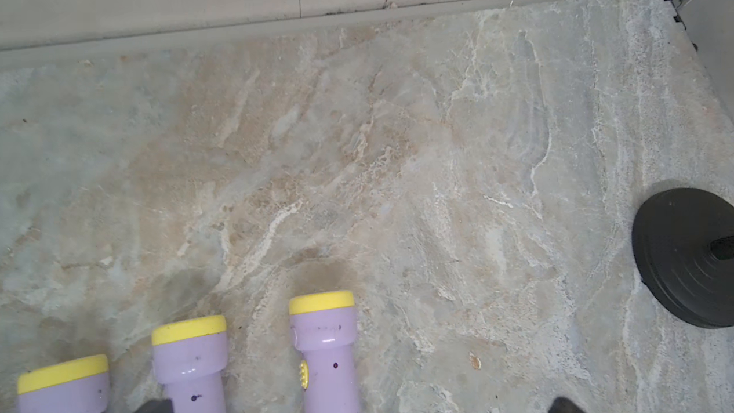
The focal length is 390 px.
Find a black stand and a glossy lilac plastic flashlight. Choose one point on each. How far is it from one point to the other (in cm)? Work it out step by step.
Black stand: at (700, 250), depth ≈ 32.9 cm
Glossy lilac plastic flashlight: at (322, 313), depth ≈ 25.2 cm
Gap across the image ≈ 31.6 cm
Depth gap = 32.9 − 25.2 = 7.7 cm
Distance = √(gap across the image² + depth gap²) = √(31.6² + 7.7²) = 32.5 cm
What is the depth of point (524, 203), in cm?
33.9
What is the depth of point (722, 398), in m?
0.310
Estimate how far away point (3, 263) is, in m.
0.272
